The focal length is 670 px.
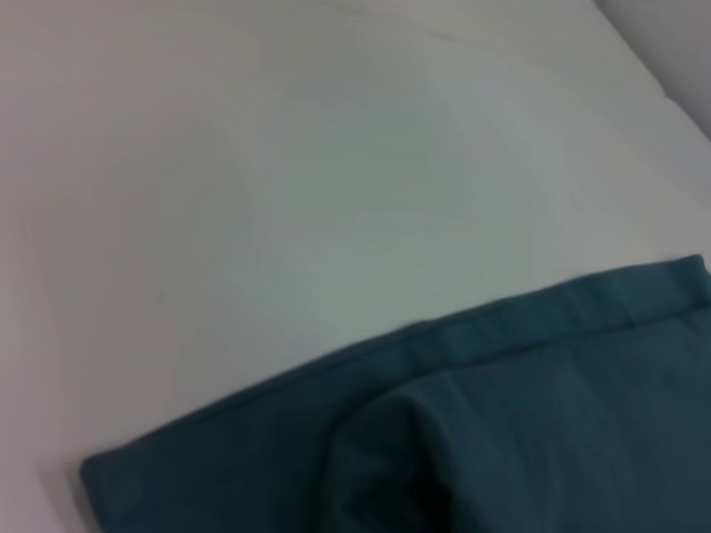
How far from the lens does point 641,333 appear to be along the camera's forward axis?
0.427 metres

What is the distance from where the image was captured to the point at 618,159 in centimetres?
63.3

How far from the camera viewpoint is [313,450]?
249 mm

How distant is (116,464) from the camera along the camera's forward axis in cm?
20.8

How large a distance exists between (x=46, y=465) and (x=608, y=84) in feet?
2.403

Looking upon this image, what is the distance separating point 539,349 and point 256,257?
0.537 ft

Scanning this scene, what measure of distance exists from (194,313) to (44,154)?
0.085m

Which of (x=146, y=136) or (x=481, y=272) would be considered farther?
(x=481, y=272)

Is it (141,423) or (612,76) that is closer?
(141,423)

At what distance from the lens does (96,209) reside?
0.263 metres

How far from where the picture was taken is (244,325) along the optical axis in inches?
10.56

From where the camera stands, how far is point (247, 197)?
31.4 centimetres

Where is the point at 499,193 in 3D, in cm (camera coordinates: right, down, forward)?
(10.2, -5.2, 45.7)

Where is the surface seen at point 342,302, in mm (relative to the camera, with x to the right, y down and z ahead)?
(-2, 14, 307)

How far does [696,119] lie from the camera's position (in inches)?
35.89

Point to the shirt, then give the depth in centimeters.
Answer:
[467,434], 25.4 centimeters

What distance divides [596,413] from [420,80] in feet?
0.876

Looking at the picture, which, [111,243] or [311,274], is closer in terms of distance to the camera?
[111,243]
